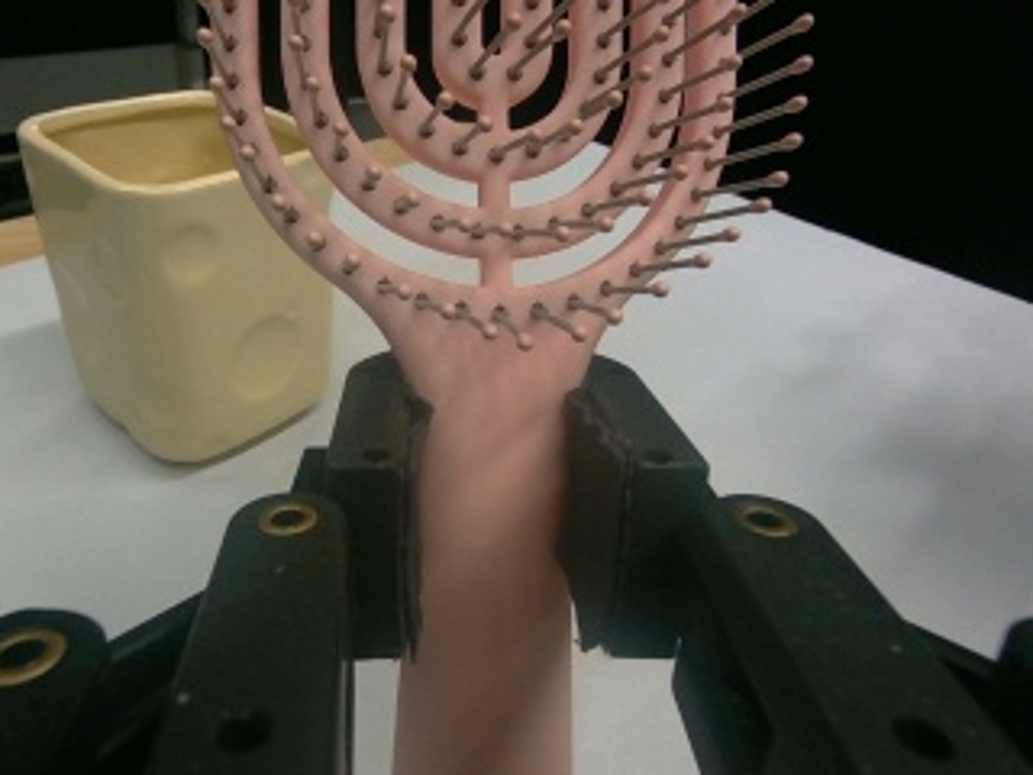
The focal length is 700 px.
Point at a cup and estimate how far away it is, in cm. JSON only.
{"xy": [172, 276], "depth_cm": 20.7}
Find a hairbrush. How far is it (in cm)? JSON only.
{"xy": [492, 308], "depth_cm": 8.5}
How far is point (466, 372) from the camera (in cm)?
8.7
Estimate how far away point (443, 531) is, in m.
0.09
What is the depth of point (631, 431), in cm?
7.9
